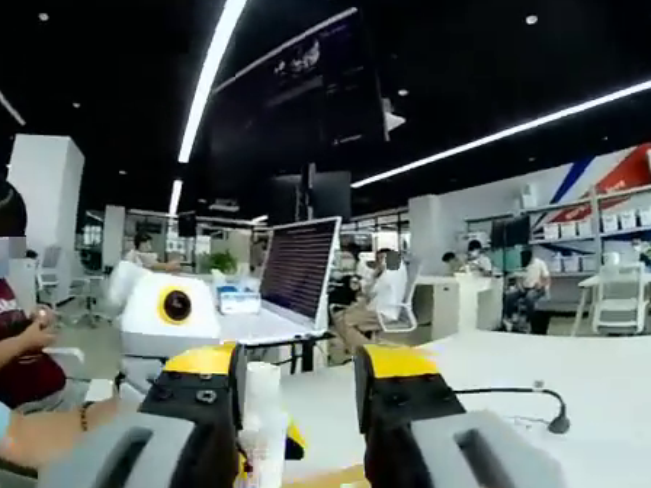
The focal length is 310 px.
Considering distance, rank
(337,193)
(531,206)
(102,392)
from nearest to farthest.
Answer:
(102,392) < (337,193) < (531,206)

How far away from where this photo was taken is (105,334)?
9.664ft

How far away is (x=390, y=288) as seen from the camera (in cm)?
259.9

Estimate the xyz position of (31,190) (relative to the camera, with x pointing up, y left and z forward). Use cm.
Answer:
(65.8, 431.2, 292.3)

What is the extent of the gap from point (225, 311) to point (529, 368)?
2.478ft

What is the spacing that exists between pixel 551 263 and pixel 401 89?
3617mm

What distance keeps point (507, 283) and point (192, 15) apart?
4579 mm

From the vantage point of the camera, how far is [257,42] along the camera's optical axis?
2329mm

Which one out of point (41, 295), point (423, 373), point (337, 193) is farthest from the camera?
point (41, 295)

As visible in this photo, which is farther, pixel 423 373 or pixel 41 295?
pixel 41 295

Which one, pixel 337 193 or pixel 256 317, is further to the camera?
pixel 337 193

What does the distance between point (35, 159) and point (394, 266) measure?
5.219m

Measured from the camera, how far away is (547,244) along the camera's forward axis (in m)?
4.108

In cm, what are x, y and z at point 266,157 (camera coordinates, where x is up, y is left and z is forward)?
(22.3, 15.0, 76.0)

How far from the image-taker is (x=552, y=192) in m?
4.104

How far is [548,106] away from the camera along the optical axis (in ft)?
9.305

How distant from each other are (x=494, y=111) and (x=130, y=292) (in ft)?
13.610

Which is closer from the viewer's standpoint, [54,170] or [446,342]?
[446,342]

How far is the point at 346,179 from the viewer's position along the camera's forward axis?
2115 mm

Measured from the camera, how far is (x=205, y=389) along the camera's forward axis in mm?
69

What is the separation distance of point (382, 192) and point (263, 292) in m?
5.252

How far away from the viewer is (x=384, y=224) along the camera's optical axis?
5960 mm

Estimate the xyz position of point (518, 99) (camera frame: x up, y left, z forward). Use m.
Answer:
(1.633, -2.362, 2.857)
